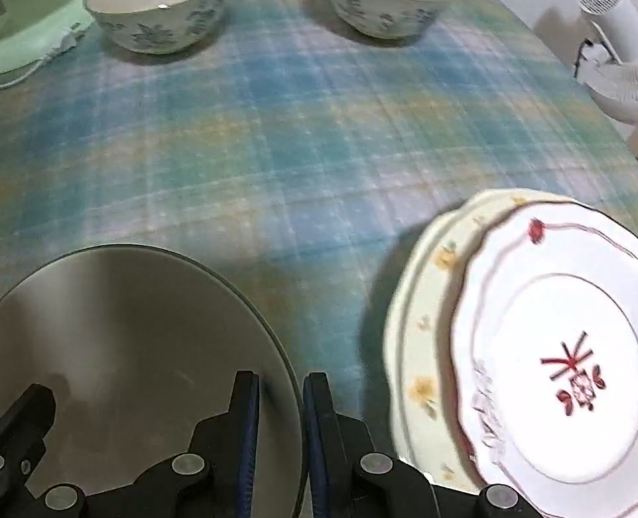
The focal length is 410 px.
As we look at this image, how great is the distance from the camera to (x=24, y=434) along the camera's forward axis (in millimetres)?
95

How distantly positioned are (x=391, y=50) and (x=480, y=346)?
0.285 metres

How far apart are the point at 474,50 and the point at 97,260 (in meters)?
0.394

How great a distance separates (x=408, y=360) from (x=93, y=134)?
0.260 meters

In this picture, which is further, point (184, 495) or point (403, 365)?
point (403, 365)

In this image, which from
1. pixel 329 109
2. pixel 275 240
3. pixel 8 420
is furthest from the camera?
pixel 329 109

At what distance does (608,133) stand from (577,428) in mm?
317

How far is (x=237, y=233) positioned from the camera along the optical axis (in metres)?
0.229

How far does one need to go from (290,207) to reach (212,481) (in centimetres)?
18.5

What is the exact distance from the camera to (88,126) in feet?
0.860

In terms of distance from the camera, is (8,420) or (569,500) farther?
(569,500)

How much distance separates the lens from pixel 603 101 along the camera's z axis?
58.7cm

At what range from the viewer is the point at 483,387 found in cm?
15.5

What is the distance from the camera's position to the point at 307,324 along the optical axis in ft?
0.680

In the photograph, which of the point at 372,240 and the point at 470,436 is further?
the point at 372,240

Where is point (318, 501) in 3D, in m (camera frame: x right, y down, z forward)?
(0.001, 0.049, 0.073)

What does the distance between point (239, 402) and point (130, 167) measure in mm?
205

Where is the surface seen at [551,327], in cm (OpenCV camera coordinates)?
(12.4, 3.4, 19.0)

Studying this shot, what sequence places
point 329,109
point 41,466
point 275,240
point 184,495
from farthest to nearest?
point 329,109, point 275,240, point 41,466, point 184,495

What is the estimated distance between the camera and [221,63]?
0.304 m

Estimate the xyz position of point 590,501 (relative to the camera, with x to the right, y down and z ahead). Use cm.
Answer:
(13.2, 10.9, 13.5)

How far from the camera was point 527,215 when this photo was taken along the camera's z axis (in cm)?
19.1

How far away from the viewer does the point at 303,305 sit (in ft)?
0.697
